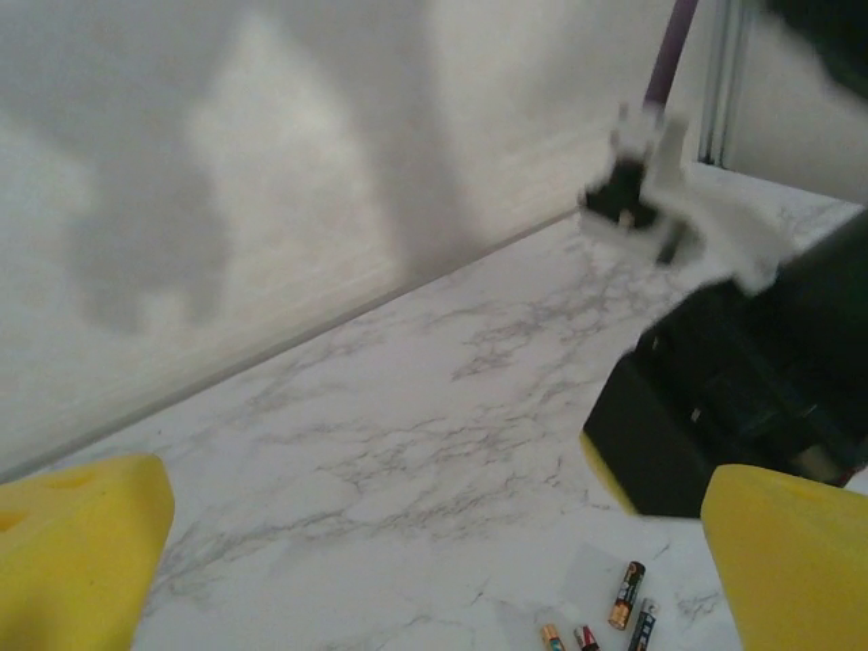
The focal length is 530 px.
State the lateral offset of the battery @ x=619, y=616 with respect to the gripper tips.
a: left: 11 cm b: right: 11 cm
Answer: b: right: 11 cm
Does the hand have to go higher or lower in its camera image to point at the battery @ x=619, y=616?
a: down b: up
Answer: a: down
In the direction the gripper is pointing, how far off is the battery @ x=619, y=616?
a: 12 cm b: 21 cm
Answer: a: 12 cm
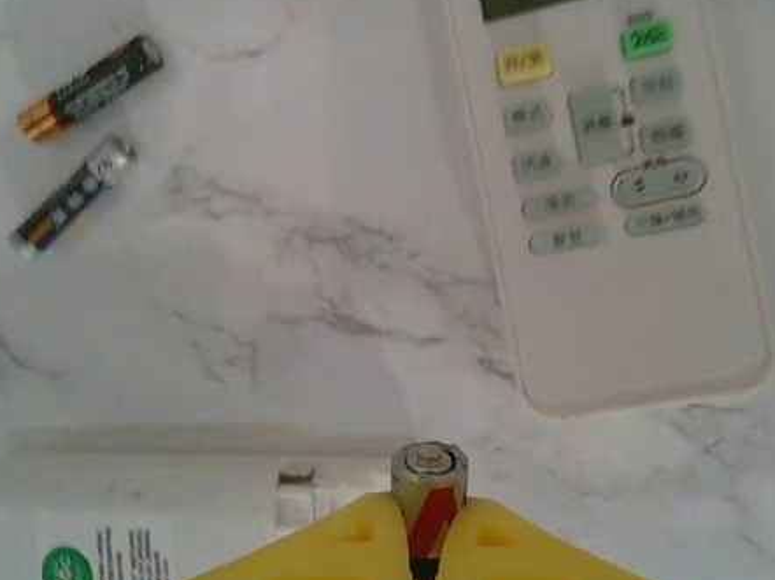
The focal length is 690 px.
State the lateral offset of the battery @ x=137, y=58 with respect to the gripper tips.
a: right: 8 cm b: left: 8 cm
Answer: b: left: 8 cm
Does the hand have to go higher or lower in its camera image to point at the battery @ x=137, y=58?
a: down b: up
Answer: b: up
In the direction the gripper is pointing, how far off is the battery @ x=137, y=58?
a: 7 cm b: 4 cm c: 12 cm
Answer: c: 12 cm
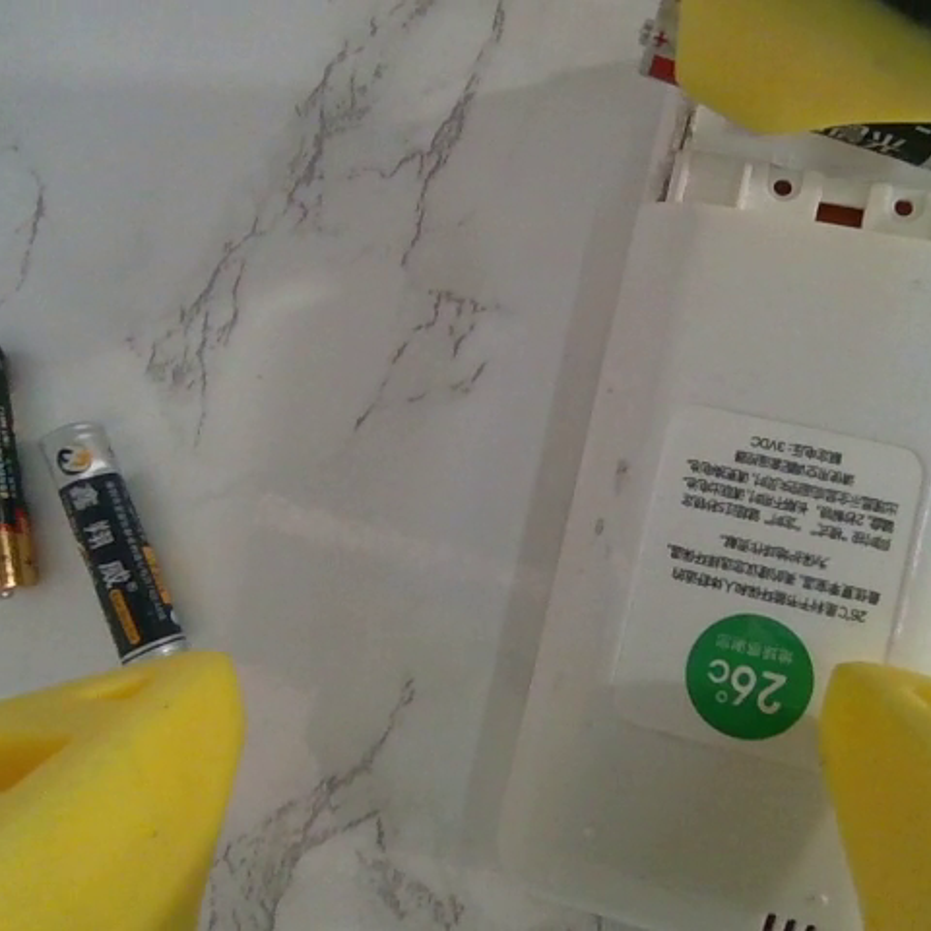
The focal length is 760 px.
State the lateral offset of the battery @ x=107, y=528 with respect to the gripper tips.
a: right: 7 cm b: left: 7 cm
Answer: b: left: 7 cm
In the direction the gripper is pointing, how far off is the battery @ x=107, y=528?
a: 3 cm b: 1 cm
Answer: a: 3 cm
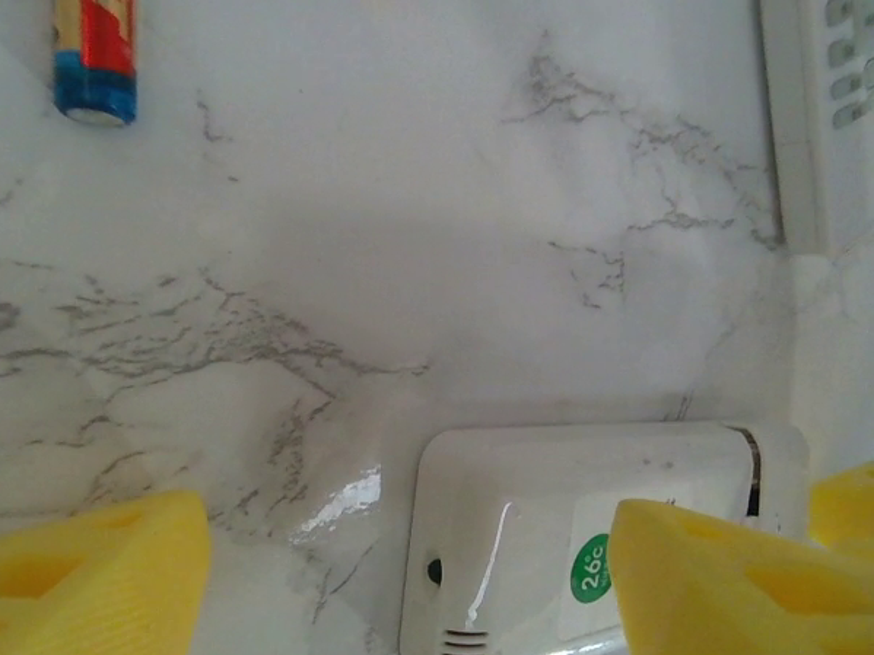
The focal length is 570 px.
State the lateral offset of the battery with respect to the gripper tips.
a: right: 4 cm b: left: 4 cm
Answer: b: left: 4 cm
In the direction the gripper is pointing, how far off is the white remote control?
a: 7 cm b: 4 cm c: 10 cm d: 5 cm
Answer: c: 10 cm
